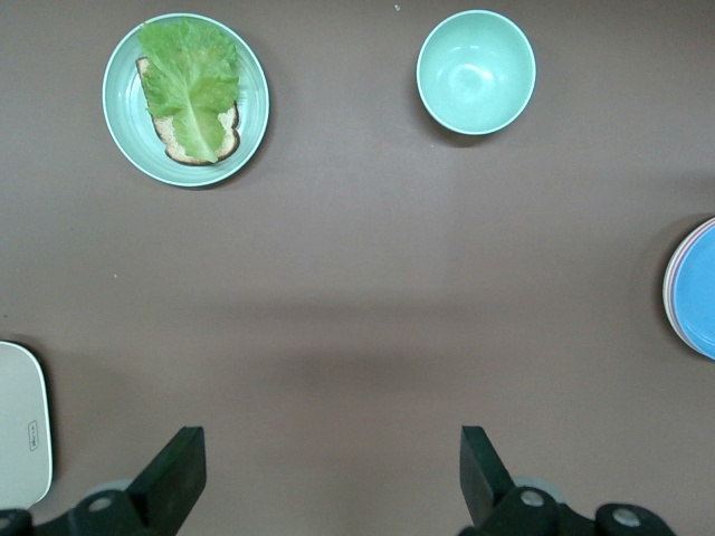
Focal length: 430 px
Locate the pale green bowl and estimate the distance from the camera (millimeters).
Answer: (476, 72), 519 mm
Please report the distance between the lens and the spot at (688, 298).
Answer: 552 mm.
